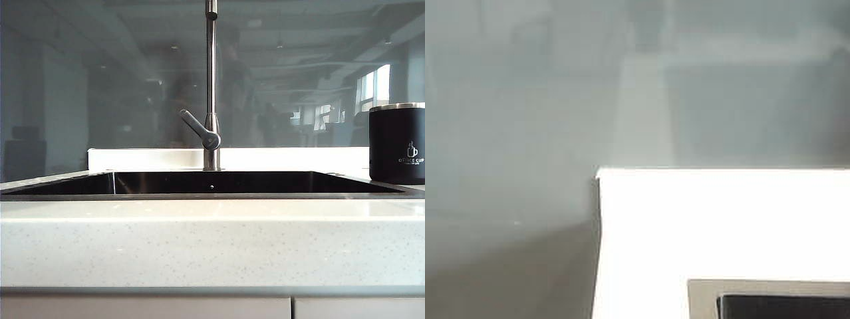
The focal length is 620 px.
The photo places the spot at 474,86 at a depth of sixty-five centimetres.
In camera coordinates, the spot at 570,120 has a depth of sixty-six centimetres.
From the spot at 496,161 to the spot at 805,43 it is thirty-four centimetres.
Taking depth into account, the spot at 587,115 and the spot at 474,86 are twelve centimetres apart.
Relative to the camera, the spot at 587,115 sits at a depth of sixty-six centimetres.
